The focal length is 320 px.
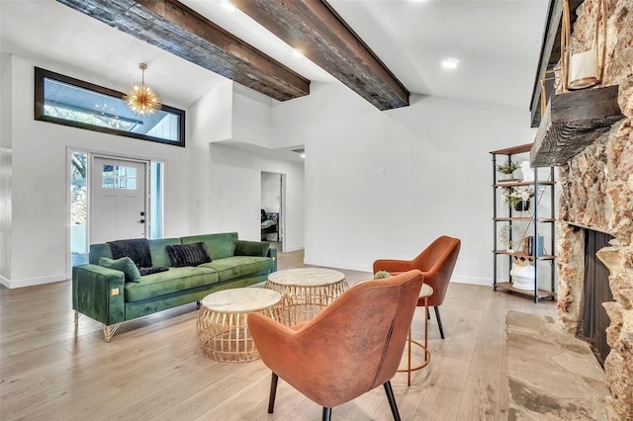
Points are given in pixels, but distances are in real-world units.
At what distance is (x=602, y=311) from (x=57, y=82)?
684 centimetres

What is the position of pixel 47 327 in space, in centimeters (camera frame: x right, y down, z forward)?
(-257, 112, 306)

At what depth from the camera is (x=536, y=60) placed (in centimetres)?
282

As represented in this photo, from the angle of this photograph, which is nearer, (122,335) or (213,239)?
(122,335)

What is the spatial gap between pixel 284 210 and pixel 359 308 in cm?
665

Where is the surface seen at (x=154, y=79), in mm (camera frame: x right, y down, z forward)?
(-2816, -2282, 5574)

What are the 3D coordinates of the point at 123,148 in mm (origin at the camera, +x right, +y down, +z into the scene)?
(-3391, -1084, 5613)

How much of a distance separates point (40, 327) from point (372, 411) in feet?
10.5

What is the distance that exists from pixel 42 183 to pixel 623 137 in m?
6.30

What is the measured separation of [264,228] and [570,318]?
300 inches

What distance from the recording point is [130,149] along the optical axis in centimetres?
571

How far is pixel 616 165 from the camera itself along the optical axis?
4.36ft

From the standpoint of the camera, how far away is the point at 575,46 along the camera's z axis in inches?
83.4

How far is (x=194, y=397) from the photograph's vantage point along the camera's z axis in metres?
1.97

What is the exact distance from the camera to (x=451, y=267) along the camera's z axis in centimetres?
281

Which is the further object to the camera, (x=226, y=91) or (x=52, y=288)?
(x=226, y=91)

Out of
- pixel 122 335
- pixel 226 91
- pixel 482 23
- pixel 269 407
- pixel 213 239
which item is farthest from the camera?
pixel 226 91

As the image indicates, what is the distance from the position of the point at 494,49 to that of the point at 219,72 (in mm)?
3719

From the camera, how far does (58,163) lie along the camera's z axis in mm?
4875

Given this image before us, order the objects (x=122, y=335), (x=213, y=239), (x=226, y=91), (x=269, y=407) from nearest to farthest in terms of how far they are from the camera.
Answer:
(x=269, y=407), (x=122, y=335), (x=213, y=239), (x=226, y=91)

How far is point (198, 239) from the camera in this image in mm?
4176

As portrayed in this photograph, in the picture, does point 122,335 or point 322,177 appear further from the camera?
point 322,177

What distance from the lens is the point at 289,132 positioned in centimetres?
642
